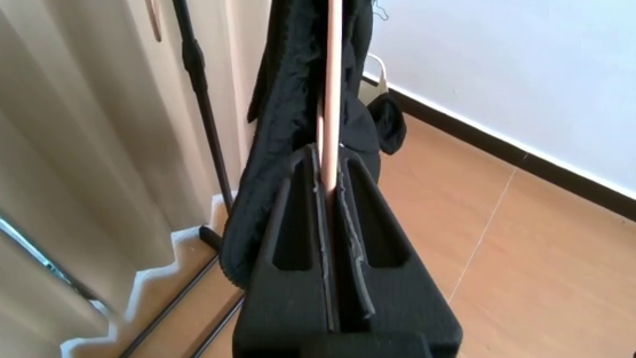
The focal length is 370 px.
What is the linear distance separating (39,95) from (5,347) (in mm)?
605

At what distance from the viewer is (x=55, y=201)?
0.754 meters

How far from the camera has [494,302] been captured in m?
1.206

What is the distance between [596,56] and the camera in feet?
3.852

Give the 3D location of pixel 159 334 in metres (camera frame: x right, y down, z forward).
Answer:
(-0.469, 0.460, 1.078)

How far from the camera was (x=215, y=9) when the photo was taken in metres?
0.814

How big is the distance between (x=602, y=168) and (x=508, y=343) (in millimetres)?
744

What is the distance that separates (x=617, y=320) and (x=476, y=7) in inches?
42.51

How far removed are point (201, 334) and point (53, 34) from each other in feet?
2.818

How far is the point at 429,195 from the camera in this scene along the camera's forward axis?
1.466m

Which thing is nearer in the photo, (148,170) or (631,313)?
(148,170)

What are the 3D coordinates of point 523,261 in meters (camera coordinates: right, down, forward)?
(0.690, 0.278, 1.300)

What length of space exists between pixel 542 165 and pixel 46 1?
1.614 m

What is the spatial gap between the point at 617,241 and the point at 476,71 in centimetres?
77.1

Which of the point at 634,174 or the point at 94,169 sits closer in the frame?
the point at 94,169

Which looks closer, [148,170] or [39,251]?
[39,251]

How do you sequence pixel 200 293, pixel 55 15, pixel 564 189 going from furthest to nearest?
pixel 564 189, pixel 200 293, pixel 55 15

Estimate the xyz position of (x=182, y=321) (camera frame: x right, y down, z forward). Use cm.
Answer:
(-40.8, 43.0, 110.2)

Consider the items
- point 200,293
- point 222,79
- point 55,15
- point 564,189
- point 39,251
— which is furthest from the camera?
point 564,189

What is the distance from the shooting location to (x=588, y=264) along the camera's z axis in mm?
1297

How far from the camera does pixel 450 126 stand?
1.656m

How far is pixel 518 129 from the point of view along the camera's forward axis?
1487 millimetres

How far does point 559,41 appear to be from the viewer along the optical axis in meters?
1.206
